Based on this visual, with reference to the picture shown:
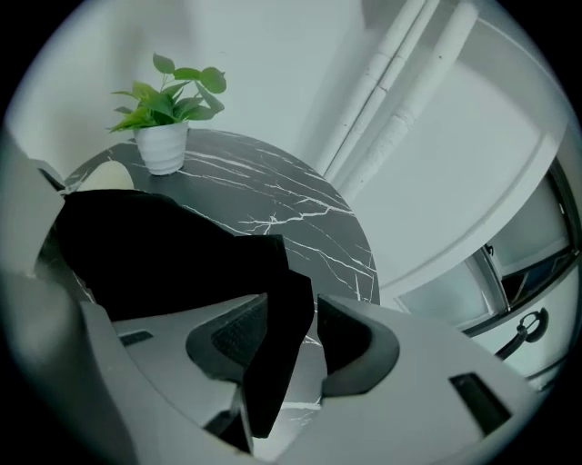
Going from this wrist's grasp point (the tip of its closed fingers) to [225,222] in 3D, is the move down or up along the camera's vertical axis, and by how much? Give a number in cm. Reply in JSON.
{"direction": "up", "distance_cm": 6.7}

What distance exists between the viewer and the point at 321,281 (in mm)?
188

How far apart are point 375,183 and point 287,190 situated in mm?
432

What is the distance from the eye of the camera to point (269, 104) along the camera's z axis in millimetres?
485

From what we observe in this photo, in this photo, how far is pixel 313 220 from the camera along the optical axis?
26.6 centimetres

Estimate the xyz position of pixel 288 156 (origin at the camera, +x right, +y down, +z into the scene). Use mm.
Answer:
(-5, -260, 443)

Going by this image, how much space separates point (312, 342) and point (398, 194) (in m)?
0.659

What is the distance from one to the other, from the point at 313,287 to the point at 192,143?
478 mm

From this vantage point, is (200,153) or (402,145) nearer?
(200,153)

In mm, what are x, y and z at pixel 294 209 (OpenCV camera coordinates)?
(8, -44, 267)

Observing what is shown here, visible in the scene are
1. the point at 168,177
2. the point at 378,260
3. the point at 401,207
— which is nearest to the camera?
the point at 168,177

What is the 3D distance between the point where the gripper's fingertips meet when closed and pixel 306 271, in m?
0.089

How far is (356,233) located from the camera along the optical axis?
0.291 metres

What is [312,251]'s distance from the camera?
0.712 ft

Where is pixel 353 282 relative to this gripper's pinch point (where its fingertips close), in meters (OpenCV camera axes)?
(0.109, 0.031, 0.097)

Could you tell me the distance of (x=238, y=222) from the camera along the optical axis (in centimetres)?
20.2

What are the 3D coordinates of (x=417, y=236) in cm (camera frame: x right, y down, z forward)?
(62.5, 2.5, 53.0)

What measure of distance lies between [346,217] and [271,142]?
60.5 centimetres

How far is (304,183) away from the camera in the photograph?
35.2 centimetres

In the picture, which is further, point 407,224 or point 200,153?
point 407,224

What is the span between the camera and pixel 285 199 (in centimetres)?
27.6

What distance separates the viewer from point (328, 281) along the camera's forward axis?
0.192 m

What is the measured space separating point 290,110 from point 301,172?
1.531 feet

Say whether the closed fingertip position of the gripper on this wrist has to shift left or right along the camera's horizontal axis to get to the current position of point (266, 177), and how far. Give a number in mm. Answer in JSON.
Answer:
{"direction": "left", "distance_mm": 48}

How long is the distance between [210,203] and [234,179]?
0.087 m

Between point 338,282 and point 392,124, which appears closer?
point 338,282

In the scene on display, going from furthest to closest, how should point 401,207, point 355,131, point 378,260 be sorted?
point 378,260 > point 401,207 > point 355,131
